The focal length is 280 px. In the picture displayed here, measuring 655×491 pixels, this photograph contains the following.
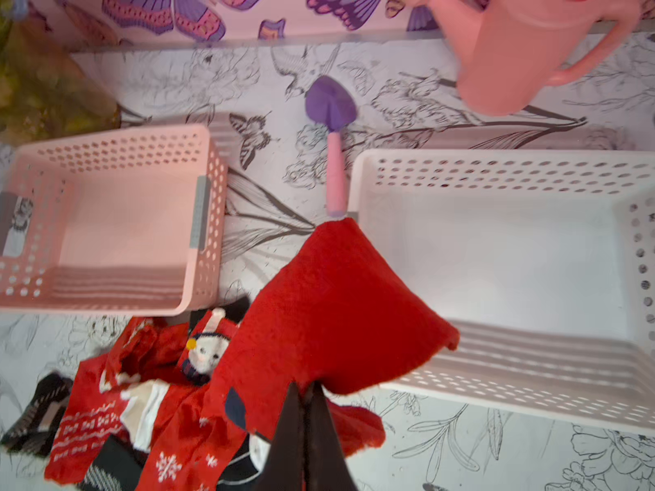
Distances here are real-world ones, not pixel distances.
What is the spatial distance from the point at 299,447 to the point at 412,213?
0.312 meters

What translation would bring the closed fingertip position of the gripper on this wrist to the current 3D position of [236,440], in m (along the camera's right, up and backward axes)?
(-0.076, -0.117, -0.152)

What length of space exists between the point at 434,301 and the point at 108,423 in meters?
0.392

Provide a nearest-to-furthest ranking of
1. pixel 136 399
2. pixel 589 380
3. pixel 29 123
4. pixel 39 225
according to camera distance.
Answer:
pixel 136 399, pixel 589 380, pixel 29 123, pixel 39 225

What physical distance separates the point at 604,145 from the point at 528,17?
18.7 cm

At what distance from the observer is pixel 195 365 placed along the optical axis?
11.29 inches

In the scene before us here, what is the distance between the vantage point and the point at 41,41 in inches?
12.16

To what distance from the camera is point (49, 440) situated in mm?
291

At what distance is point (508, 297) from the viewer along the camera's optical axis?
1.048ft

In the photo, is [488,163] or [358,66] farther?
[358,66]

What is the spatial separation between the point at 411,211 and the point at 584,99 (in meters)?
0.250

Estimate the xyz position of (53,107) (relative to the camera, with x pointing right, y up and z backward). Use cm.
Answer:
(-37.2, 17.4, -33.8)

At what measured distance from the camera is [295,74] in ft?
1.377

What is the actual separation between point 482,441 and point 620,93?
0.412 metres

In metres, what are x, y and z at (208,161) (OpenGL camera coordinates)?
(-0.138, 0.090, -0.306)

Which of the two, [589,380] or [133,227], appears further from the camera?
[133,227]

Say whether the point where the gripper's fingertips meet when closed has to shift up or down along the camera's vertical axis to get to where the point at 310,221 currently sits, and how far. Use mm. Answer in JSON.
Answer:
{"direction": "up", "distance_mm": 79}

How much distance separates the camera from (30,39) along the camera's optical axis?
0.293 meters

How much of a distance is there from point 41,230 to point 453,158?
1.796 ft

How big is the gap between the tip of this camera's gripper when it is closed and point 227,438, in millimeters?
212

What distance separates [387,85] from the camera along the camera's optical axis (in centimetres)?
39.9

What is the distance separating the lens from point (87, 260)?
1.249 ft

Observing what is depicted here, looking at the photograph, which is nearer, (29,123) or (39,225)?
(29,123)

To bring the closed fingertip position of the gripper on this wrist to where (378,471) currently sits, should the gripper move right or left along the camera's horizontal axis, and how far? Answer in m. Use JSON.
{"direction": "right", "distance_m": 0.060}

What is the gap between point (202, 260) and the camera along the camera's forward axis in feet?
1.013

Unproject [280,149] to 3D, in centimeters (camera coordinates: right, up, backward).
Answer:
(-6.9, 12.9, -39.1)

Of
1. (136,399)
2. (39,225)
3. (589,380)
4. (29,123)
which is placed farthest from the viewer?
(39,225)
